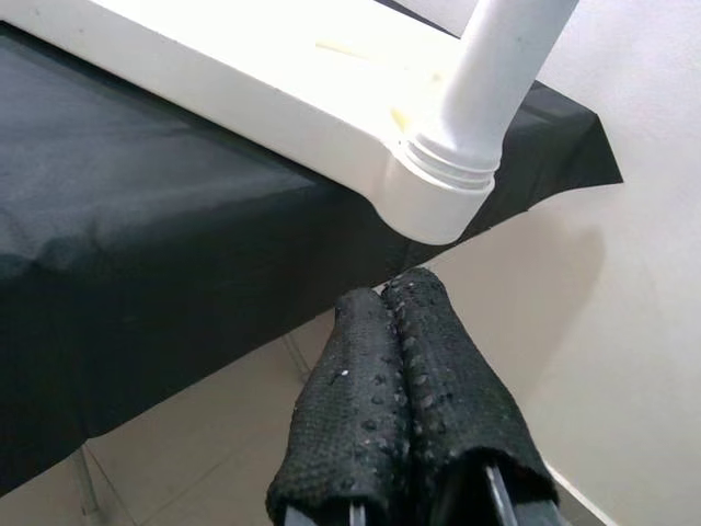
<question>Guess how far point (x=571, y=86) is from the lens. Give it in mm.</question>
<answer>643 mm.</answer>
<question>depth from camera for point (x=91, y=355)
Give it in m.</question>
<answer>0.203 m.</answer>
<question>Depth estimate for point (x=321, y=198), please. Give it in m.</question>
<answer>0.269 m.</answer>
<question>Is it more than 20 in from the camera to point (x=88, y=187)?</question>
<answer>No.</answer>
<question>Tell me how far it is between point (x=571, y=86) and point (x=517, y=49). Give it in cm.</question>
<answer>51.7 cm.</answer>
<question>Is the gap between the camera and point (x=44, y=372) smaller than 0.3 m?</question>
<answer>Yes.</answer>
